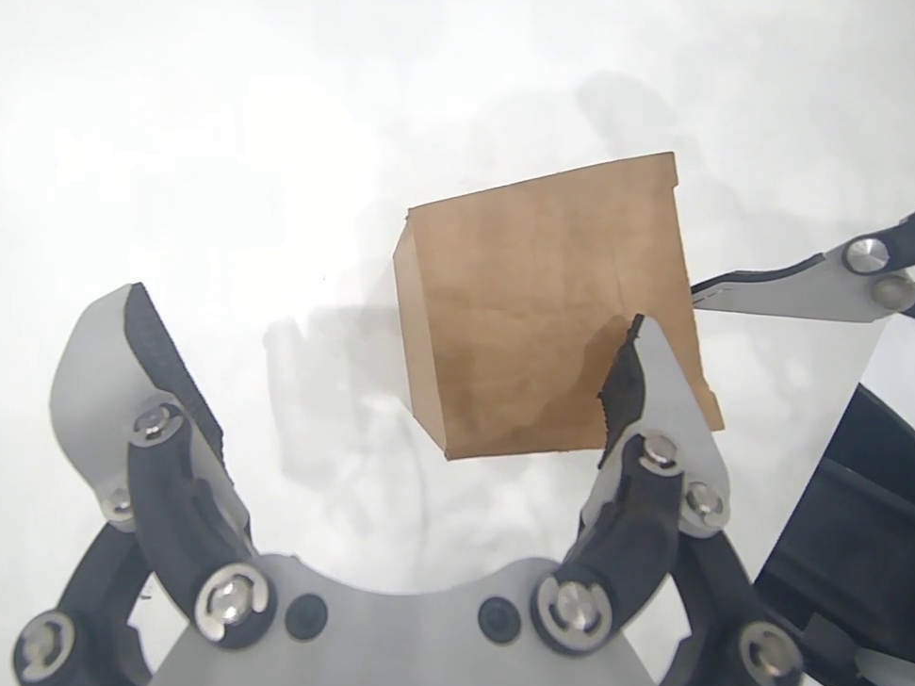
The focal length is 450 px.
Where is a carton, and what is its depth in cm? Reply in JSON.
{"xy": [543, 302], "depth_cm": 13.3}
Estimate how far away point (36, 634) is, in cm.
6.4
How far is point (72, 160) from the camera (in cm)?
21.2
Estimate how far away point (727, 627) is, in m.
0.07
